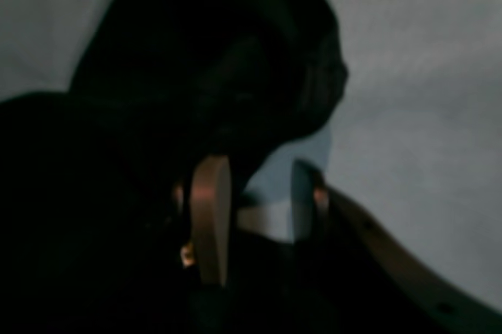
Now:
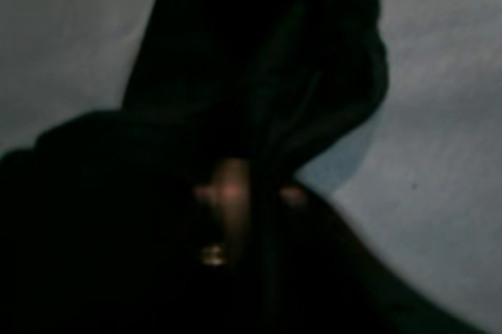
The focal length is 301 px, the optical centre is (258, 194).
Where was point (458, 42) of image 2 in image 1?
[359, 56]
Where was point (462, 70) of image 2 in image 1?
[359, 79]
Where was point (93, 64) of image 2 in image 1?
[44, 49]
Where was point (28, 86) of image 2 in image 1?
out of view
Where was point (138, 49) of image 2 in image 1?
[84, 38]
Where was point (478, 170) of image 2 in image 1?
[363, 163]
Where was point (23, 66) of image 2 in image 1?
out of view
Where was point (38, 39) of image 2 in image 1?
out of view
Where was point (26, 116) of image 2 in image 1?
out of view
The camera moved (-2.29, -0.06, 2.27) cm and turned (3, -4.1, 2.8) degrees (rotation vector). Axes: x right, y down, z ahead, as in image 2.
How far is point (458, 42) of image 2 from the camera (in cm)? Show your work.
Same point in image 1: (359, 56)
Lens distortion: small
With the camera's turn undone = (359, 56) rotated by (-3, 4.1, -2.8) degrees = (374, 66)
Parallax in x = 374 - 458 = -84 px
Pixels from centre = 374 - 258 = 116 px
Depth = (focal length · move right - pixels from centre · move ahead) / parallax = (301 · (-2.29) - 116 · 2.27) / (-84) = (-689.29 - 263.32) / (-84) = -952.61 / (-84) = 11.3 cm
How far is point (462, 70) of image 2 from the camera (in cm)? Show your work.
Same point in image 1: (359, 79)
Lens distortion: small
With the camera's turn undone = (359, 79) rotated by (-3, 4.1, -2.8) degrees = (376, 89)
Parallax in x = 376 - 462 = -86 px
Pixels from centre = 376 - 258 = 118 px
Depth = (focal length · move right - pixels from centre · move ahead) / parallax = (301 · (-2.29) - 118 · 2.27) / (-86) = (-689.29 - 267.86) / (-86) = -957.15 / (-86) = 11.1 cm
